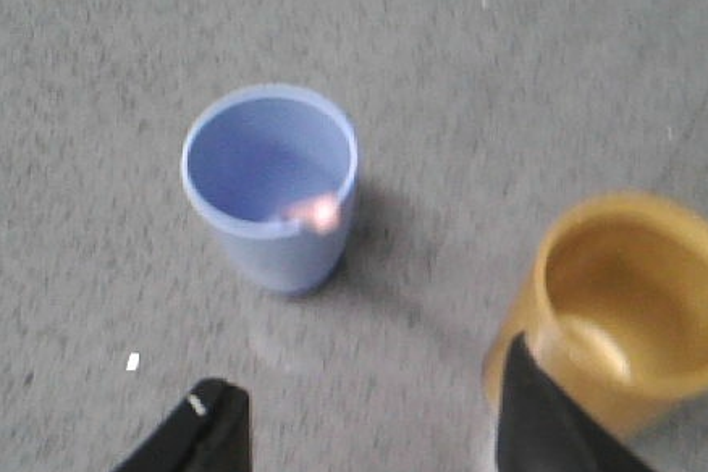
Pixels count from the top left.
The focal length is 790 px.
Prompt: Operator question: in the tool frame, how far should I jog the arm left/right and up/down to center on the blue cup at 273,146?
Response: left by 4.5 cm / down by 3.8 cm

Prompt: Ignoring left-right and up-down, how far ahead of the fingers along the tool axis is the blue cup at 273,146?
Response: roughly 28.8 cm

